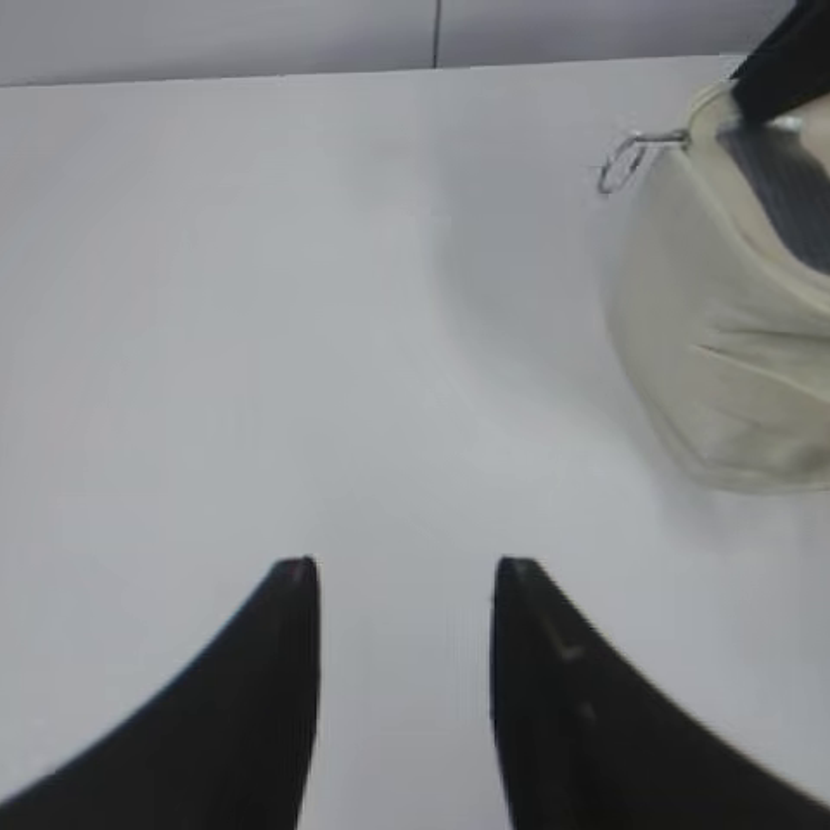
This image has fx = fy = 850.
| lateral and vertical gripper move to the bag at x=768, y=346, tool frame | 15.4 cm to the right, 3.6 cm down |
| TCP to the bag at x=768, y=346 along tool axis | 24.0 cm |
